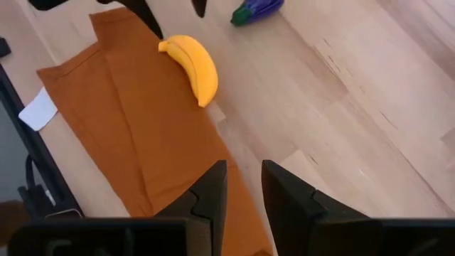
what side of the cloth @ (119, 89) is the gripper on, horizontally speaking, in this image?
a. right
b. left
a.
How should the banana @ (182, 47) be displaced, using the camera's left/right, up/down and forward/back directions, so that it sits where the cloth @ (119, 89) is?
a. left: 8 cm, down: 5 cm, forward: 1 cm
b. right: 8 cm, down: 5 cm, forward: 1 cm
c. left: 8 cm, up: 5 cm, forward: 1 cm
d. right: 8 cm, up: 5 cm, forward: 1 cm
a.
